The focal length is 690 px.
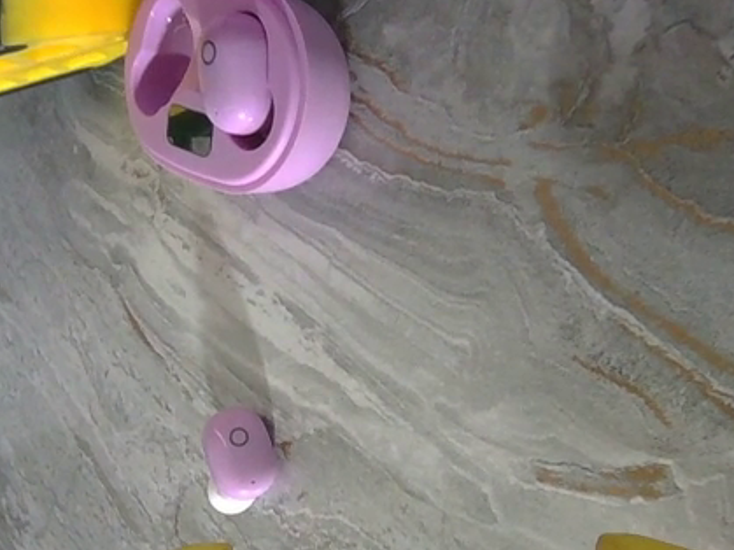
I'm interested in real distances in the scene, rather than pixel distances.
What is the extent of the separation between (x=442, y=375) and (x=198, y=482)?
0.090 metres

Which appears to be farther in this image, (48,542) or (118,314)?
(48,542)

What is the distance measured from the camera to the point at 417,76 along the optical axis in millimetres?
128

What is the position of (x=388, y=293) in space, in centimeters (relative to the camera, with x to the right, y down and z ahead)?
(0.4, 0.4, 13.6)

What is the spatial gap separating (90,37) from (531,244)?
0.105 metres

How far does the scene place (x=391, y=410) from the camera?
138 millimetres

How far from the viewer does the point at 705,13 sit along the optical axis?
0.094 metres

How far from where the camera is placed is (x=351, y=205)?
0.462ft

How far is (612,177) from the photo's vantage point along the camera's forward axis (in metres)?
0.105

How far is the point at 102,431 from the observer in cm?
21.7

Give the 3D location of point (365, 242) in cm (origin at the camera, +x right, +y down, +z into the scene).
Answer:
(0.0, -0.6, 13.9)

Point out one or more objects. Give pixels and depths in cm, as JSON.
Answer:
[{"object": "pink charging case", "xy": [223, 84], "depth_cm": 12.7}]

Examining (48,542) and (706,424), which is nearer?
(706,424)

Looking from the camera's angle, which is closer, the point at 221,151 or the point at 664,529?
the point at 664,529

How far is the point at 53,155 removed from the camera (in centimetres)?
22.2

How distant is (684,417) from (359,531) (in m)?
0.076

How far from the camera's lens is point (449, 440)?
0.423 feet

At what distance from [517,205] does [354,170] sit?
38 millimetres
